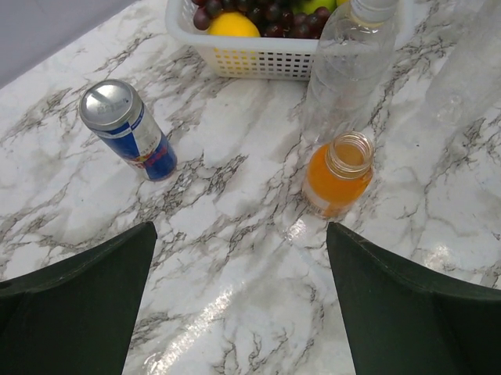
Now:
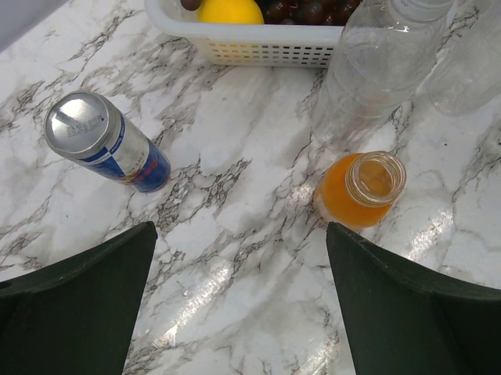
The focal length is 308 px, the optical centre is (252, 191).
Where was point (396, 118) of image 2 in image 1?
[374, 123]
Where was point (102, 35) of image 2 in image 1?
[124, 52]
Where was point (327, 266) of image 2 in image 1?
[314, 247]
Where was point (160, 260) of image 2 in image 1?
[164, 240]
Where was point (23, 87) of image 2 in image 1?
[53, 92]
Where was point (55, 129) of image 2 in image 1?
[89, 105]
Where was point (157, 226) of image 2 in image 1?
[162, 210]
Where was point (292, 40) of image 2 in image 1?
[284, 48]
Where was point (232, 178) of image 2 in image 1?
[231, 170]
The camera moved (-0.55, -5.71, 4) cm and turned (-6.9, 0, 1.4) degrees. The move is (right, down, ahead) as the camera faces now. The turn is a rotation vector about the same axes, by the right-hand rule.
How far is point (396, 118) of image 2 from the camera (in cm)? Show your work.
Same point in image 1: (374, 123)
Lens distortion: small
With the camera's turn undone = (374, 123) rotated by (6.9, 0, -1.4) degrees = (376, 80)
Parallax in y = 80 − 118 = -38 px
Pixels from centre = 80 − 191 = -111 px
Depth = (focal length × move down − pixels from centre × move ahead) ÷ parallax = (308 × (-5.71) − (-111) × 4) ÷ (-38) = (-1758.68 − (-444)) ÷ (-38) = -1314.68 ÷ (-38) = 34.6 cm
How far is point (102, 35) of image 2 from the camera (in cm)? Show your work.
Same point in image 1: (124, 52)
Lens distortion: small
With the camera's turn undone = (124, 52) rotated by (6.9, 0, -1.4) degrees = (112, 8)
Parallax in y = 8 − 35 = -27 px
Pixels from centre = 8 − 191 = -183 px
Depth = (focal length × move down − pixels from centre × move ahead) ÷ parallax = (308 × (-5.71) − (-183) × 4) ÷ (-27) = (-1758.68 − (-732)) ÷ (-27) = -1026.68 ÷ (-27) = 38.0 cm
